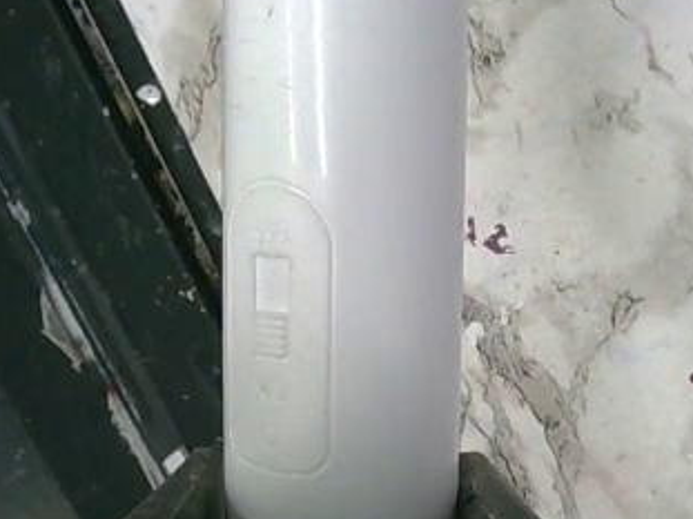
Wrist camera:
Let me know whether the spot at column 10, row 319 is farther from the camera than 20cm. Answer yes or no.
Yes
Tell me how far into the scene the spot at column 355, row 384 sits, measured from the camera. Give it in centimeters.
Its depth is about 11.6cm.
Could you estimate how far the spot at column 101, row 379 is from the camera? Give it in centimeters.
The depth is 37.5cm.
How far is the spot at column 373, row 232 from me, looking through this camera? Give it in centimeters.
The spot at column 373, row 232 sits about 11.7cm away.
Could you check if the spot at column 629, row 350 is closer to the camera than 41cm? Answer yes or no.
Yes
